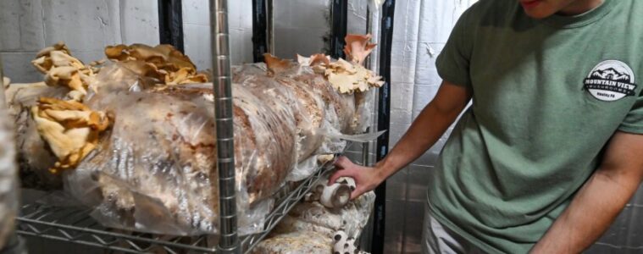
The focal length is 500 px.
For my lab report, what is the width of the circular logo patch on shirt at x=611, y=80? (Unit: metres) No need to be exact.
around 0.09 metres
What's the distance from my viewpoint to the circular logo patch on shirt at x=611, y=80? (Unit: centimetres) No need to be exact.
around 92 centimetres
